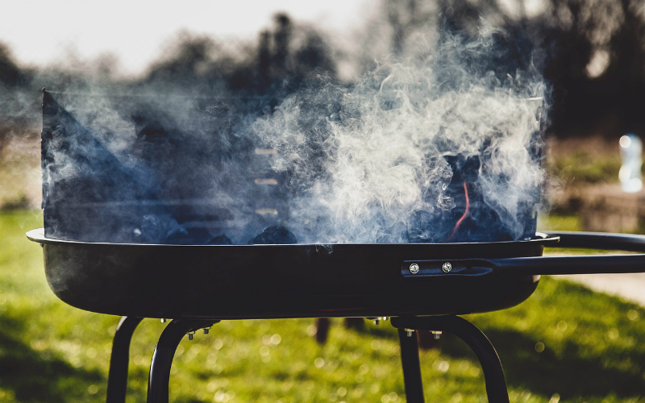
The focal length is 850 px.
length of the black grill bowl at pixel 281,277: 47.7 cm
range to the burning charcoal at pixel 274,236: 98.8 cm
